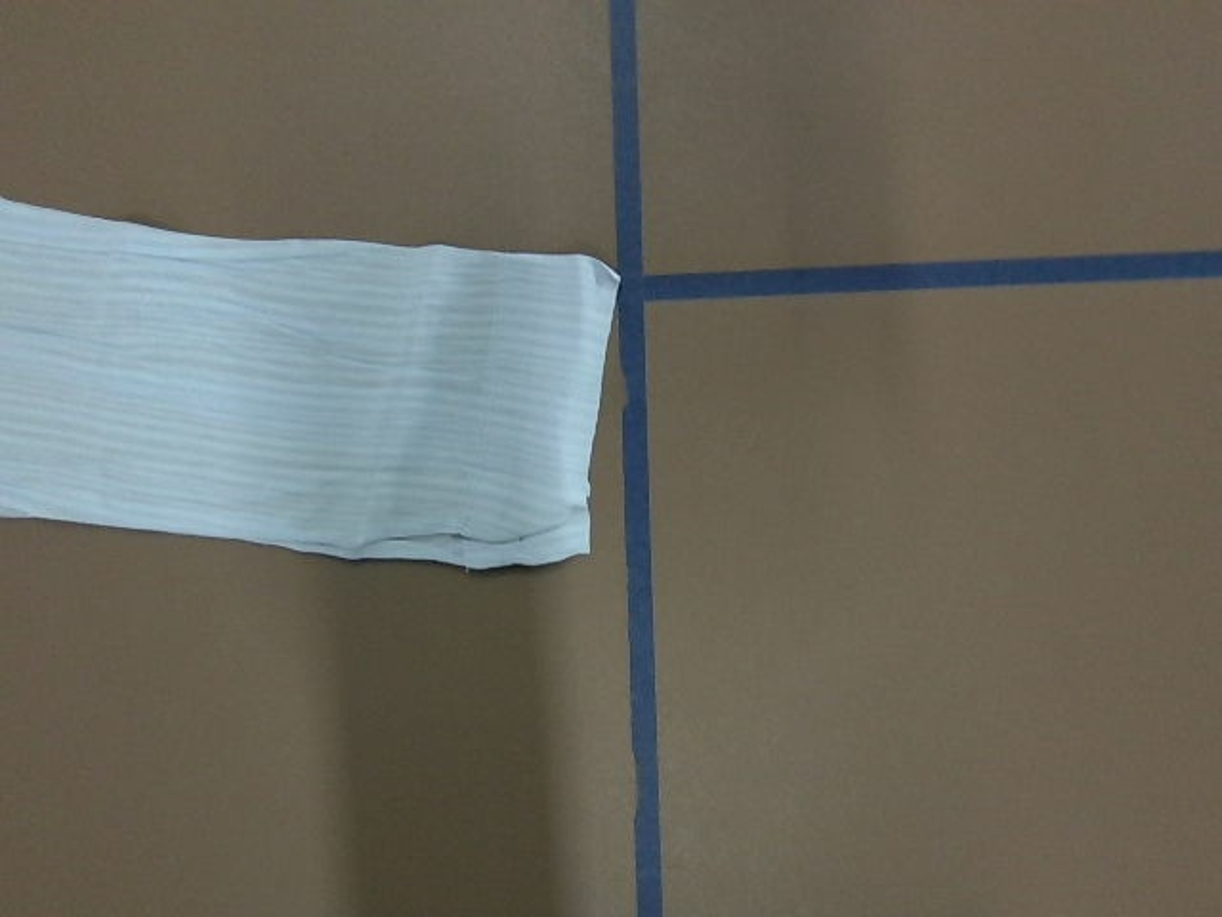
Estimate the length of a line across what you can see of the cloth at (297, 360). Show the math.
Real span ≈ 12.1 cm
Edges: (279, 545), (309, 239)
Span in pixels = √((309 - 279)² + (545 - 239)²) = 307 px
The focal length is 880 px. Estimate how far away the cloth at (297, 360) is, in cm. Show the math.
Depth = focal length · real span / span in pixels = 880 · 12.1 / 307 = 34.7 cm
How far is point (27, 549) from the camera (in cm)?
36.0
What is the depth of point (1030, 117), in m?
0.334
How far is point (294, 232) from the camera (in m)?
0.350
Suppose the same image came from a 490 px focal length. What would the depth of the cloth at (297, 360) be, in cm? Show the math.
Depth = focal length · real span / span in pixels = 490 · 12.1 / 307 = 19.3 cm
